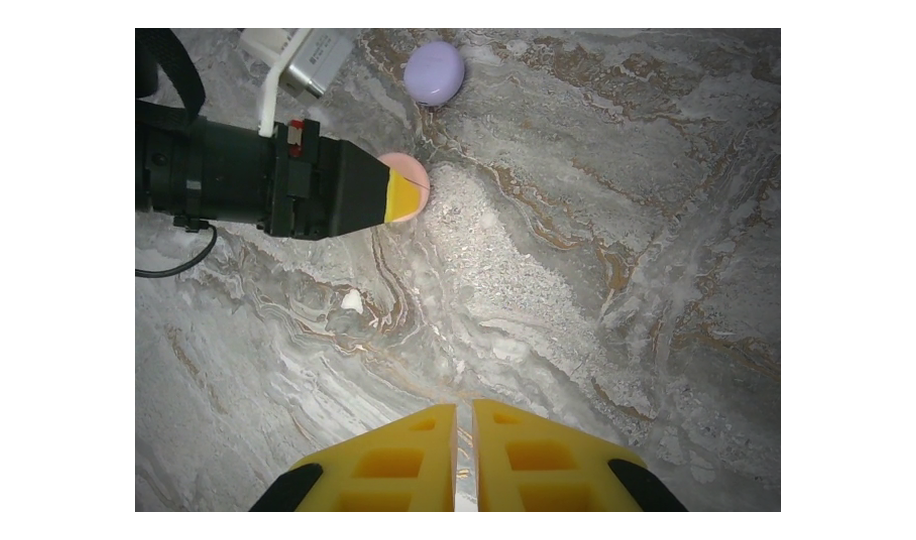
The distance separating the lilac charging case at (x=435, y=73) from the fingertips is 11.0 inches.
